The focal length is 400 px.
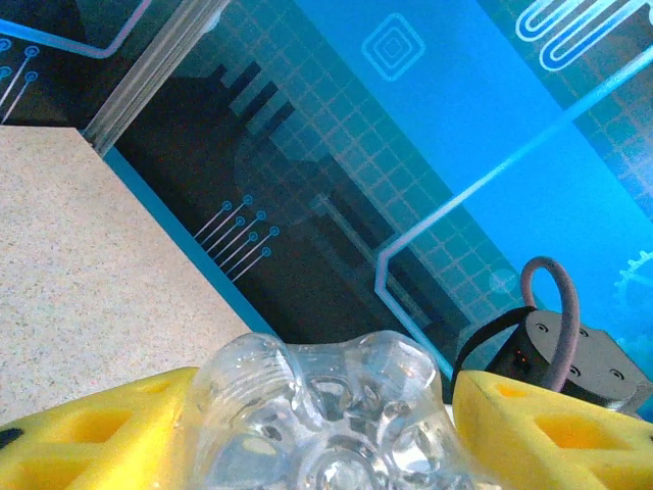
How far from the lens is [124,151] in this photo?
74.4 centimetres

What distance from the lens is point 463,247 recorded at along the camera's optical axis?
64.7 cm

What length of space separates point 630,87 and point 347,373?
0.660 m

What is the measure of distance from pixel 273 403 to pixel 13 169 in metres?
0.620

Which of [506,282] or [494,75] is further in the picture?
[506,282]

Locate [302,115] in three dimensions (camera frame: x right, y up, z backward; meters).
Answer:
(-0.039, 0.211, -0.652)

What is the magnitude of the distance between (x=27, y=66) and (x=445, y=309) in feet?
2.330

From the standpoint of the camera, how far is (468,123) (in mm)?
597

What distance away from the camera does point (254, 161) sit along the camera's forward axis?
2.268 ft

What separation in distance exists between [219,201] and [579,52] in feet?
1.975

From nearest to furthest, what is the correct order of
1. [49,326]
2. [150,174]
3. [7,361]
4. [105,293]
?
[7,361], [49,326], [105,293], [150,174]

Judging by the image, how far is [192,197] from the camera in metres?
0.737

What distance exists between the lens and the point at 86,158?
649 mm

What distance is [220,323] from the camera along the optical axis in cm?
65.1

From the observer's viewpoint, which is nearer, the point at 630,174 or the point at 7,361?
the point at 7,361

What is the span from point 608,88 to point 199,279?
0.680 meters

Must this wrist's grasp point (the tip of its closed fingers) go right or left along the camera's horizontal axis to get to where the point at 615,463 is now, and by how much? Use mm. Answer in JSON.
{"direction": "right", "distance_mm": 40}

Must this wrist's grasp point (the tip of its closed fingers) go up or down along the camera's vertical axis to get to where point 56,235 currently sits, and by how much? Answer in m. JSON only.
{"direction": "up", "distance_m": 0.046}

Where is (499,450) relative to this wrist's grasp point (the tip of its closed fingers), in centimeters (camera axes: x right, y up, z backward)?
(3.0, -0.2, 2.3)

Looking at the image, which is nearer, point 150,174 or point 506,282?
point 506,282

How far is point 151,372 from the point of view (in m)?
0.492

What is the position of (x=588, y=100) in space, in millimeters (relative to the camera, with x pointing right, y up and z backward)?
(368, 202, -552)

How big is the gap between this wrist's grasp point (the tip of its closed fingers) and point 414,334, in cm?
64.4

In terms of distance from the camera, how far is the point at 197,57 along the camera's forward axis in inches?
26.19

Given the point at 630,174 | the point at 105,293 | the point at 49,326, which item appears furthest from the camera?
the point at 630,174

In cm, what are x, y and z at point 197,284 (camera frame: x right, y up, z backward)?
(-21.7, -6.7, -66.7)

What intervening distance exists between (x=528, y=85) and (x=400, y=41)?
195 mm
